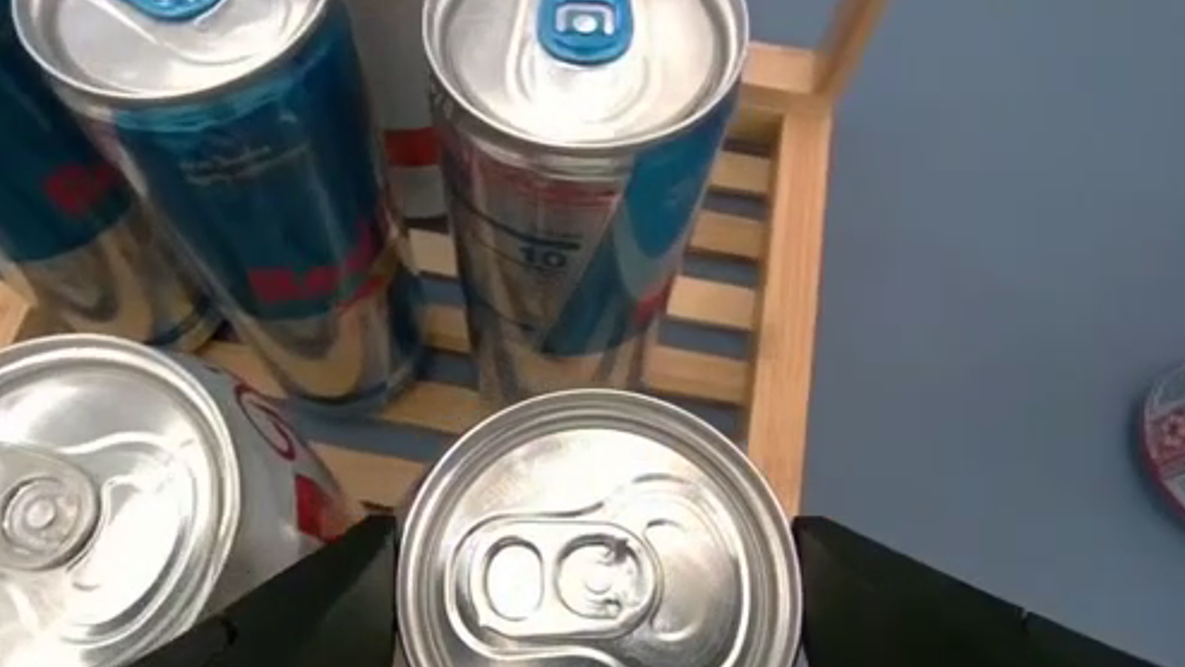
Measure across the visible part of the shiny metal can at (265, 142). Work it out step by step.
Physical size ≈ 4.6 cm
Edge pixels: (169, 215), (359, 73)
Size in pixels = √((359 − 169)² + (215 − 73)²) = 237 px
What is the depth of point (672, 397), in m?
0.263
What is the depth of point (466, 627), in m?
0.111
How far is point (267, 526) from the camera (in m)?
0.122
